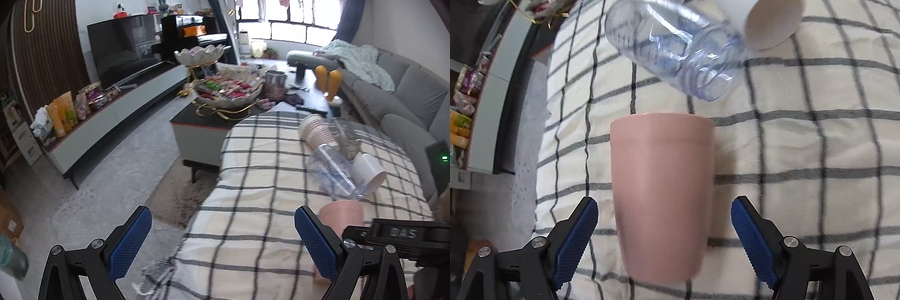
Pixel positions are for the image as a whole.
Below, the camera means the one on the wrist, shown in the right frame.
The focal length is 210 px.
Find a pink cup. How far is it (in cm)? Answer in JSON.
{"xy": [661, 192], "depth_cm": 11.5}
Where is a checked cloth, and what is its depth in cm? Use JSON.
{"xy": [814, 149], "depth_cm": 13.1}
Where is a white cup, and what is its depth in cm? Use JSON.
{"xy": [760, 5], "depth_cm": 11.2}
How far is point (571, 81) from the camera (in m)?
0.26
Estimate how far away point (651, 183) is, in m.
0.12
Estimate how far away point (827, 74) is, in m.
0.13
